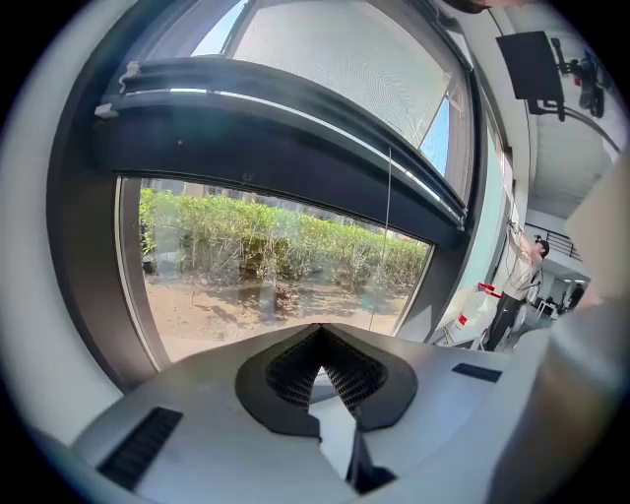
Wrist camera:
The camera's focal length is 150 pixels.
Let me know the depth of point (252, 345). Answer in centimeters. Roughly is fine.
7 centimeters
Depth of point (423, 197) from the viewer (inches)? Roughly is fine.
9 inches
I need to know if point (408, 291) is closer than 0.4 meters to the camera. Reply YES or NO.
NO
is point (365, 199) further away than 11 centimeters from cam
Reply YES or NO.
YES
